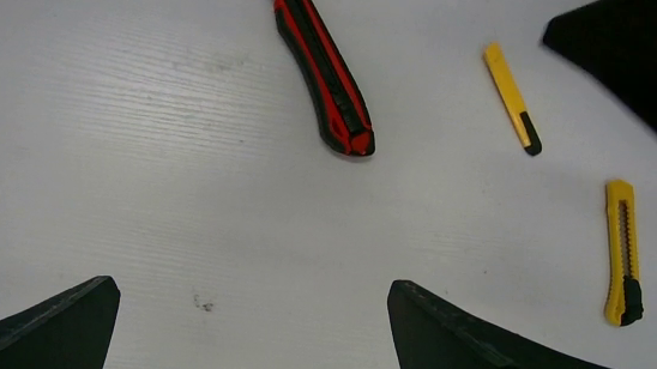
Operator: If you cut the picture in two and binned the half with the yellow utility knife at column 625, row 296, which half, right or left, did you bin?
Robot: right
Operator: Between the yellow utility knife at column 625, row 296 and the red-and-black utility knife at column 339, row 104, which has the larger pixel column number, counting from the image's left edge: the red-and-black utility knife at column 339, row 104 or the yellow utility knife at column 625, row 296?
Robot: the yellow utility knife
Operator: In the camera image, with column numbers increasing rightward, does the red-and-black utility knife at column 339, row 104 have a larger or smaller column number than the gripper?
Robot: larger
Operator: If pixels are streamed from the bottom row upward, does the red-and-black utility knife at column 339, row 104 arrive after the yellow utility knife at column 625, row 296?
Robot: yes
